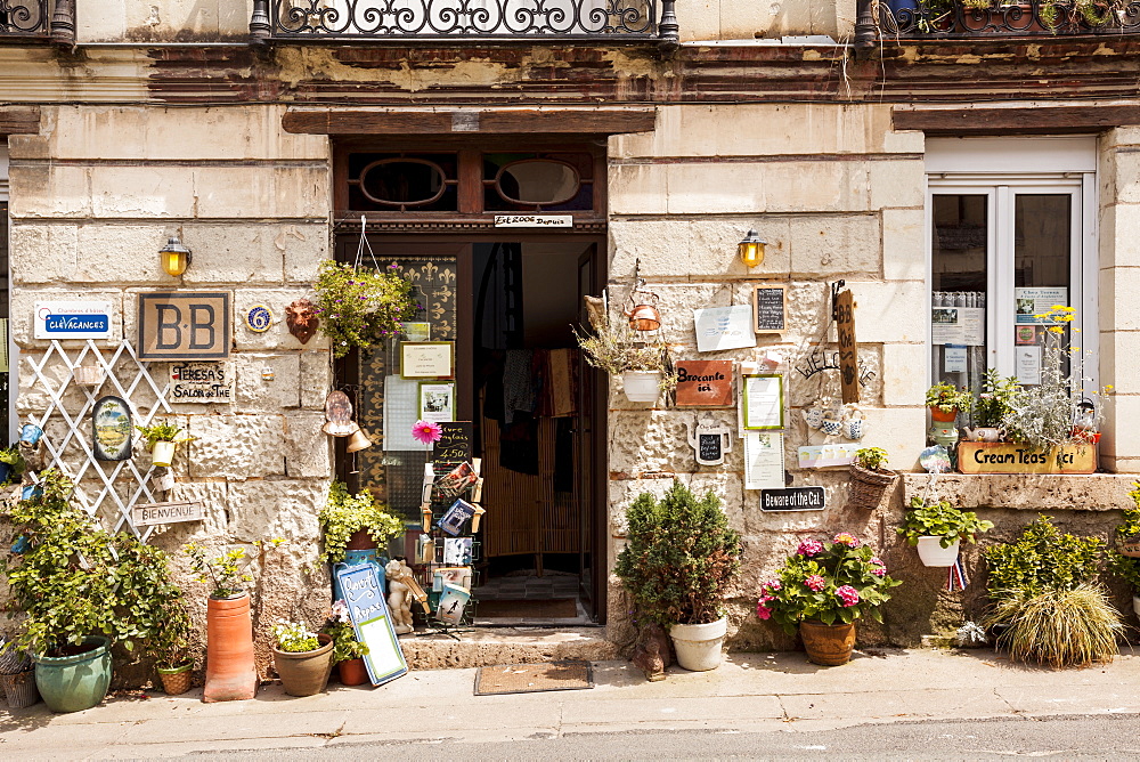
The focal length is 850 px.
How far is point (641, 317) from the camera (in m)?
5.64
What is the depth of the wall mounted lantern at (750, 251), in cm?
580.9
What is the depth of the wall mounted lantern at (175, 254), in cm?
566.0
